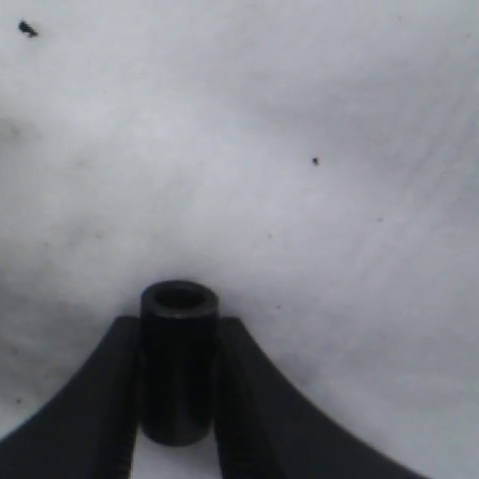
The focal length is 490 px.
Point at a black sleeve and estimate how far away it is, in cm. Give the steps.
Pixel: (180, 374)
Edges: (176, 446), (180, 280)
Apparent size = √((180 − 176)² + (446 − 280)²) = 166 px
Real size ≈ 3.6 cm
Distance from the camera = focal length × real size ÷ apparent size = 490 × 3.6 ÷ 166 = 10.6 cm
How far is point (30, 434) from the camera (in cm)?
7.0
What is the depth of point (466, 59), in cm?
10.1
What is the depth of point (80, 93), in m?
0.109
